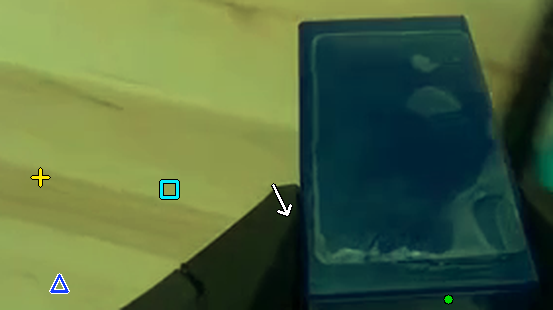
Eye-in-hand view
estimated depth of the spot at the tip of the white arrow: 94 millimeters
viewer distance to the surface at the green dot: 89 millimeters
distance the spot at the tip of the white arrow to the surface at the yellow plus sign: 273 millimeters
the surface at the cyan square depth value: 317 millimeters
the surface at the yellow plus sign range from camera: 340 millimeters
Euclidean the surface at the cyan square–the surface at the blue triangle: 85 millimeters
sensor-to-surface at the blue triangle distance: 352 millimeters
